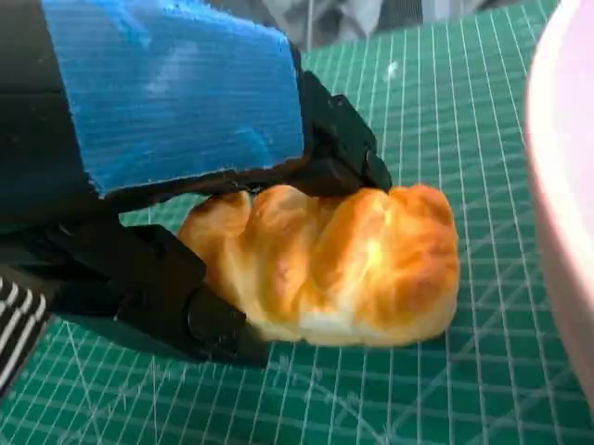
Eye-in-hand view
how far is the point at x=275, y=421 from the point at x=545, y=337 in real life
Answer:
Close to 3.9 inches.
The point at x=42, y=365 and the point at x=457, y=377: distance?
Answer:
It comes to 7.8 inches.
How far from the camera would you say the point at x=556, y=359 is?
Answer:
Looks like 4.6 inches.
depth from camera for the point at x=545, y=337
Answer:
4.8 inches.
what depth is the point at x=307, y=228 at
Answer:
I'd estimate 4.4 inches.
